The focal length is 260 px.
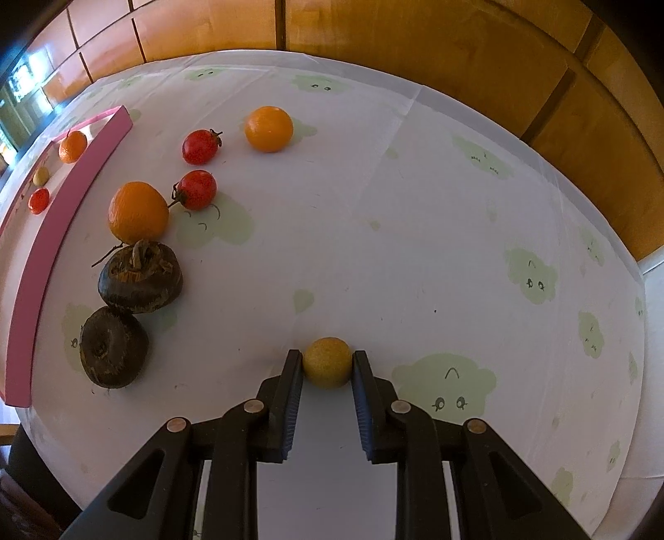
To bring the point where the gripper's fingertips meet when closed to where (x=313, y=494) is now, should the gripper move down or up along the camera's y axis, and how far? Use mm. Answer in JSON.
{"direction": "down", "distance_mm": 67}

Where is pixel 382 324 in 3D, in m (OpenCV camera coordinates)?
(0.029, 0.018, 0.131)

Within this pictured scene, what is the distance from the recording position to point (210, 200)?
140 mm

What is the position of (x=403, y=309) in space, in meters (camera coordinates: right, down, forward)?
(0.041, 0.010, 0.134)

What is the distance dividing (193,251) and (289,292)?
6.4 cm

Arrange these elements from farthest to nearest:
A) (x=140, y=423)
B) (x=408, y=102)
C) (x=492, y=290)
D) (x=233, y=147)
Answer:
(x=408, y=102), (x=233, y=147), (x=492, y=290), (x=140, y=423)

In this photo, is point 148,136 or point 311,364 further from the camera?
point 148,136

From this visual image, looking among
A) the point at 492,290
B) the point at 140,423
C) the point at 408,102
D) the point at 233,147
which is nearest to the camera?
the point at 140,423

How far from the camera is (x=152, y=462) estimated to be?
0.161 feet

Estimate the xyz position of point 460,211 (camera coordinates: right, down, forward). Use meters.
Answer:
(0.096, -0.057, 0.160)

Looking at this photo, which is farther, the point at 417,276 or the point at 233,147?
the point at 233,147

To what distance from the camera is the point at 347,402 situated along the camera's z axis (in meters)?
0.117

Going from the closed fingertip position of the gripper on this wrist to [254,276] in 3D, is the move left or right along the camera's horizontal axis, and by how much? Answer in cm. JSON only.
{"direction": "left", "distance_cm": 4.0}

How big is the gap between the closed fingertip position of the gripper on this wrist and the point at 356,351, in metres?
0.020

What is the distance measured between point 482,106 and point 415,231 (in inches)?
10.50

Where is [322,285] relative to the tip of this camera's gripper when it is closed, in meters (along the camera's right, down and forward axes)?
(-0.003, -0.039, 0.006)

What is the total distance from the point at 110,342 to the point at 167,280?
4.7 cm

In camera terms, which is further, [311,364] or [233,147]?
[233,147]

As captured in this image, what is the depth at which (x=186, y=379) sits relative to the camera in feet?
0.368

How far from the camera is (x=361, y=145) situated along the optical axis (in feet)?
0.566

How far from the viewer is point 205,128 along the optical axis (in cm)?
17.1

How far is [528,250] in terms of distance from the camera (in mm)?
158

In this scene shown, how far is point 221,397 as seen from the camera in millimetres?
112

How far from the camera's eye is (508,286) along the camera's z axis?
0.476 ft

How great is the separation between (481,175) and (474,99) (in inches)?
6.63

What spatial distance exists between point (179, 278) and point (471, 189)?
215 millimetres

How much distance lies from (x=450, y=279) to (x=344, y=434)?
0.107 metres
